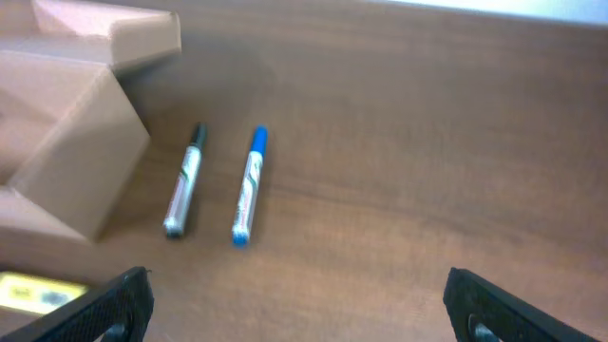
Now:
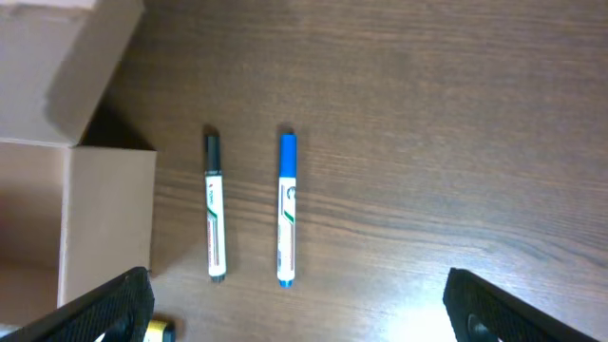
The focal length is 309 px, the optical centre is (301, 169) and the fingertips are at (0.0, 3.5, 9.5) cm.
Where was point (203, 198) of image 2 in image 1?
[179, 163]
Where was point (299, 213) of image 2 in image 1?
[261, 186]
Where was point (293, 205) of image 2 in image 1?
[257, 175]
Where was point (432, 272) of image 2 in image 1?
[378, 241]
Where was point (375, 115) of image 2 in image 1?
[326, 128]
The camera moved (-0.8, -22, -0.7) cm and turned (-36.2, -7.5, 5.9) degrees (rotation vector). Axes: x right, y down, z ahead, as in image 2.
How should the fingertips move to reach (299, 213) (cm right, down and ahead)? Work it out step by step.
In image 1: (261, 186)
Lens distortion: small
With the camera's turn undone = (261, 186) rotated by (36.2, 7.5, -5.9) degrees = (290, -28)
Parallax in y = -28 − 213 = -241 px
Pixels from centre = -28 − 169 = -197 px
Depth = (focal length × move down − pixels from centre × move ahead) / parallax = (309 × (-22) − (-197) × (-0.7)) / (-241) = (-6798 − 137.9) / (-241) = -6935.9 / (-241) = 28.8 cm
Right of the camera = (x − centre x) × depth / focal length = (299 − 301) × 28.8 / 309 = -0.2 cm
Down from the camera = (y − centre y) × depth / focal length = (213 − 169) × 28.8 / 309 = 4.1 cm
From the fingertips = (right, down, depth) − fingertips = (-0.2, 4.1, 28.8) − (0.0, 3.5, 9.5) = (-0.2, 0.6, 19.3) cm
Between the fingers? no
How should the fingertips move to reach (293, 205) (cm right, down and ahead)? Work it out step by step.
In image 1: (257, 175)
Lens distortion: small
With the camera's turn undone = (257, 175) rotated by (36.2, 7.5, -5.9) degrees = (283, -43)
Parallax in y = -43 − 205 = -248 px
Pixels from centre = -43 − 169 = -212 px
Depth = (focal length × move down − pixels from centre × move ahead) / parallax = (309 × (-22) − (-212) × (-0.7)) / (-248) = (-6798 − 148.4) / (-248) = -6946.4 / (-248) = 28.0 cm
Right of the camera = (x − centre x) × depth / focal length = (293 − 301) × 28.0 / 309 = -0.7 cm
Down from the camera = (y − centre y) × depth / focal length = (205 − 169) × 28.0 / 309 = 3.3 cm
From the fingertips = (right, down, depth) − fingertips = (-0.7, 3.3, 28.0) − (0.0, 3.5, 9.5) = (-0.7, -0.2, 18.5) cm
Between the fingers? no
